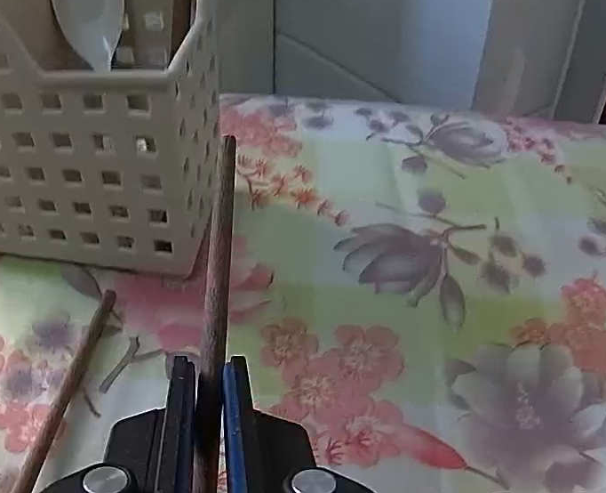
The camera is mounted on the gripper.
nearer item, pixel (410, 375) vs pixel (542, 181) = pixel (410, 375)
pixel (593, 242) distance to camera (meters) = 0.283
measured depth of pixel (237, 310) (meters) = 0.237
closer to camera (pixel (207, 166) vs pixel (306, 107)) = pixel (207, 166)
pixel (254, 115) depth estimate (meters) = 0.347
distance between pixel (542, 181) and pixel (410, 375) (meters) = 0.170
